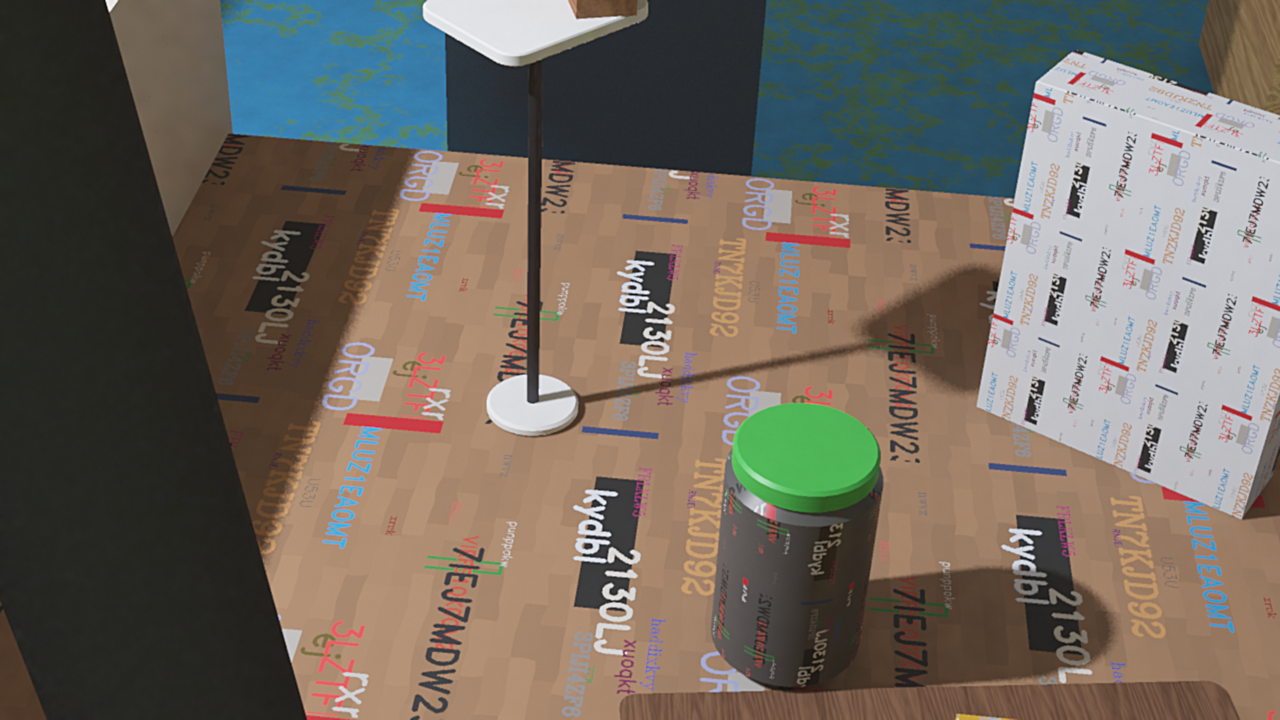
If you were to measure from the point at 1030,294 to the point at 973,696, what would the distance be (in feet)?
0.952

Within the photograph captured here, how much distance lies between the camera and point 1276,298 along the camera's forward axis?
1.155 meters

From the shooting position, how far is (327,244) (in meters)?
1.465

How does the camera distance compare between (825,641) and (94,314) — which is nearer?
(94,314)

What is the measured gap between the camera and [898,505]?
4.082 ft

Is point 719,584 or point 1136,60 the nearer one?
point 719,584

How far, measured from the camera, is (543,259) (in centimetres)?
146.0

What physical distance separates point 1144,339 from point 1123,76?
6.62 inches

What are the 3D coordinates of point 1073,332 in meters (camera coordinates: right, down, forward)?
(0.284, -0.018, 1.254)

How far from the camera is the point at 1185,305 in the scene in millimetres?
1194

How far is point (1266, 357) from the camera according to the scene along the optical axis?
1.178 meters

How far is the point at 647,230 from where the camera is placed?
1.500 metres

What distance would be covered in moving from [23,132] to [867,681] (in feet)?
2.447

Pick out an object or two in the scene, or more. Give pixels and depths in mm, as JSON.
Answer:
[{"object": "jar", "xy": [796, 543], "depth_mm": 1034}]

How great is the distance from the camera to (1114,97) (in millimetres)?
1168

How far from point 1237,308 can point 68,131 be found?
86.2 cm

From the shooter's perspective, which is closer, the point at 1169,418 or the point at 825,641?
the point at 825,641

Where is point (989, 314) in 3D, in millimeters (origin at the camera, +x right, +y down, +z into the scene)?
(260, -34, 1425)
